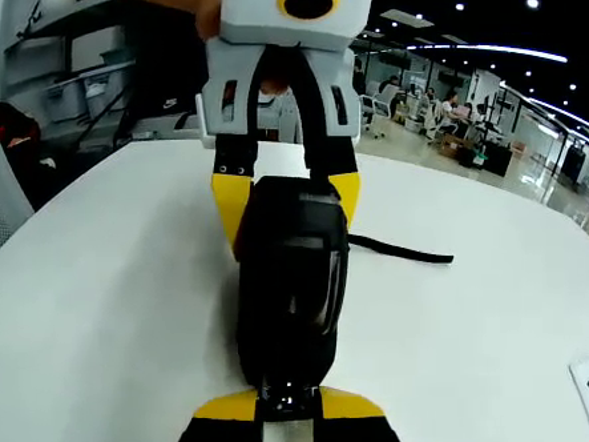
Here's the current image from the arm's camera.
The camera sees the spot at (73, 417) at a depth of 0.084 meters.
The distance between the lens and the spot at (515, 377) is 0.132 meters.
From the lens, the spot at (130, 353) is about 0.127 meters away.
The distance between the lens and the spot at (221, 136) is 0.142 meters.
